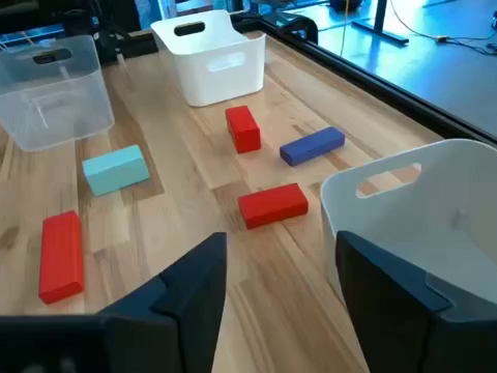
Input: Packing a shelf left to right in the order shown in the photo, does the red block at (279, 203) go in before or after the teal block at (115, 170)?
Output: After
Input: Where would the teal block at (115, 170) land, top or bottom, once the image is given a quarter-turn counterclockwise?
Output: Bottom
